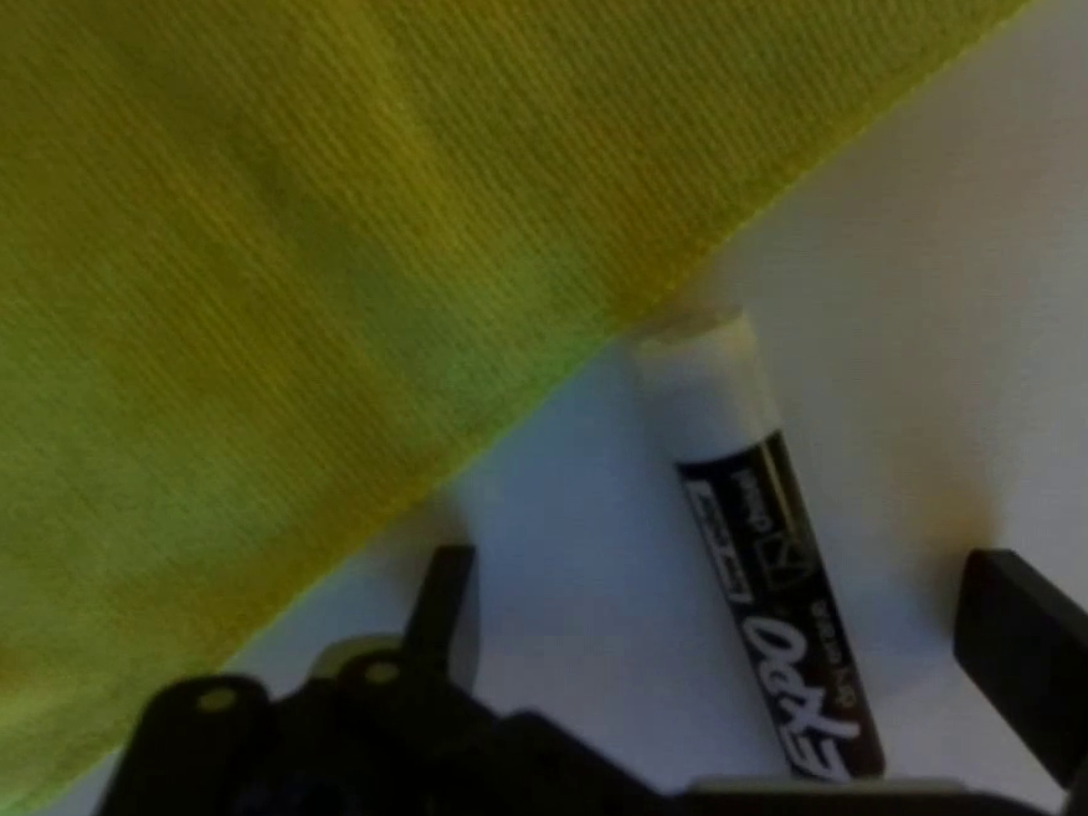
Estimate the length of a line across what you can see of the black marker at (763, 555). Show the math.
Real size: about 1.6 cm
Opposite edges: (713, 571), (816, 539)
Size in the image = sqrt((816 - 713)^2 + (571 - 539)^2) = 108 px
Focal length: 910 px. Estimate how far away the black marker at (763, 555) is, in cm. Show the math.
Distance = focal length * real size / size in the image = 910 * 1.6 / 108 = 13.5 cm
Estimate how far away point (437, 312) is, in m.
0.139
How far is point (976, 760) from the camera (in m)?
0.169
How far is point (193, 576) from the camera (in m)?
0.152
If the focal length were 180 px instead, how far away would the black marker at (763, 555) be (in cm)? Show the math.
Distance = focal length * real size / size in the image = 180 * 1.6 / 108 = 2.7 cm
